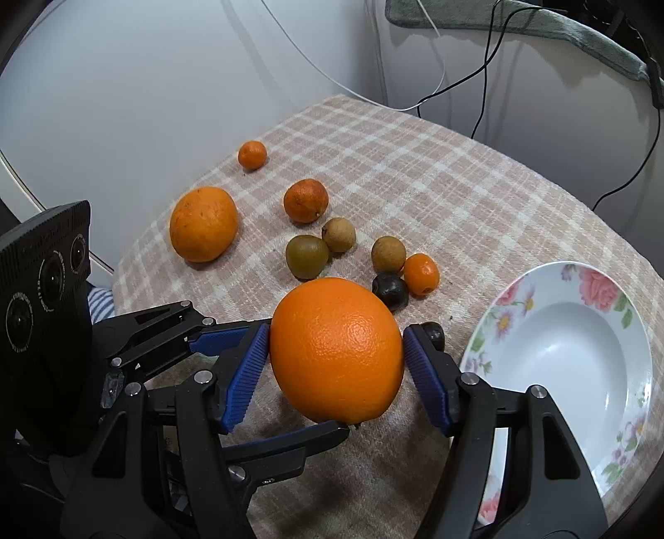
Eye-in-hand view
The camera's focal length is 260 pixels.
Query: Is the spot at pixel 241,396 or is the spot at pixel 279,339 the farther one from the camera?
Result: spot at pixel 279,339
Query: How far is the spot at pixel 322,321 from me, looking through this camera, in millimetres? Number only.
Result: 102
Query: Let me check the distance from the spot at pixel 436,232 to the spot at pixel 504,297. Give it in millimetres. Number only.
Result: 86
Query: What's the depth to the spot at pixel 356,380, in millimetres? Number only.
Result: 91
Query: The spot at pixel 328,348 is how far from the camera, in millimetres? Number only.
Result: 95
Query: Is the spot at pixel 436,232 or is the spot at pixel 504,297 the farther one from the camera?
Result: spot at pixel 436,232
